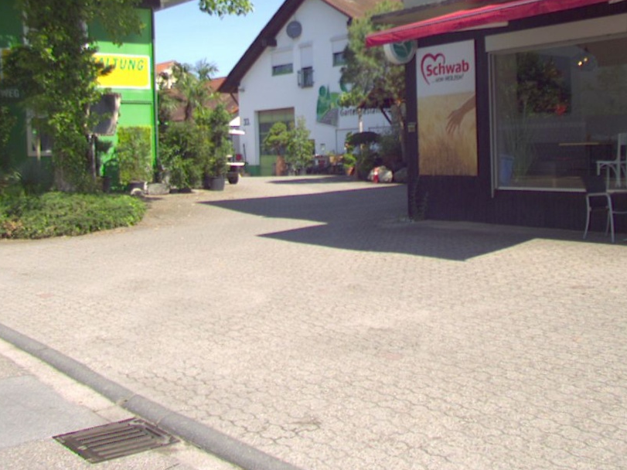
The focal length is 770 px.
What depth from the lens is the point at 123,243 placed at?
11.3 m

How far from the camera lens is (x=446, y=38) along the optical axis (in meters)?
13.3

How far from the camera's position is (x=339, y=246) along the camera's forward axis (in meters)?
10.5

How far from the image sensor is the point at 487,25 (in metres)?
12.6

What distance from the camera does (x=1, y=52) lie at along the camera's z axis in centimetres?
1981

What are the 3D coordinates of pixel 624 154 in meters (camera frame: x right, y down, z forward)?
(4.93, -1.24, 12.24)

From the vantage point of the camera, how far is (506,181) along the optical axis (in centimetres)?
1267

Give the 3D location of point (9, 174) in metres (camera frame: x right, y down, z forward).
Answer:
(-6.34, -1.23, 15.97)

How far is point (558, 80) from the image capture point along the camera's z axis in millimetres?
14310

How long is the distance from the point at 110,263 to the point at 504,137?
690cm

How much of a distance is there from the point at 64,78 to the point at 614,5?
9731mm

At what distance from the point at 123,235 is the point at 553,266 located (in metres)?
7.00

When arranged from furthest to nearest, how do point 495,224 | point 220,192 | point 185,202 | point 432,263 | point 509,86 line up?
point 220,192
point 185,202
point 509,86
point 495,224
point 432,263

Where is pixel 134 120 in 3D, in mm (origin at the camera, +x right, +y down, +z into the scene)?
(-5264, -3290, 22399)

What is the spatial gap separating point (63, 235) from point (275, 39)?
105 feet

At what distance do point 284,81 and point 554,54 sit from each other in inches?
1180

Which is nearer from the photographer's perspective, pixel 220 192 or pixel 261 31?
pixel 220 192

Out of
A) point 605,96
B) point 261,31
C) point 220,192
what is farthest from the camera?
point 261,31

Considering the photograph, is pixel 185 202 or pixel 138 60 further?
pixel 138 60

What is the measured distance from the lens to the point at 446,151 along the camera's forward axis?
13582 mm

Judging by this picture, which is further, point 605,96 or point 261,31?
point 261,31

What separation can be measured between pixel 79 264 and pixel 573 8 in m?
7.87

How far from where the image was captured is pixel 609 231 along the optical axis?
10370 mm
